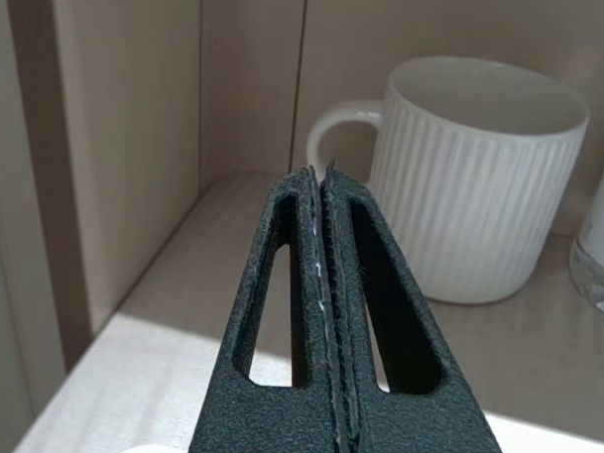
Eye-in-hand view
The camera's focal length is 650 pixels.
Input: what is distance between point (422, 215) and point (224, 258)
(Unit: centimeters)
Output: 10.4 cm
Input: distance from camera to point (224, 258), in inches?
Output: 13.3 in
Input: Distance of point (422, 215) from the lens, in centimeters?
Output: 31.5 cm
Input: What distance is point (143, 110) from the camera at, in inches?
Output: 11.7 in
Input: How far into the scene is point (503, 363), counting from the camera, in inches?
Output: 11.7 in
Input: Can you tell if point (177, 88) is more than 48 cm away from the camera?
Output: no
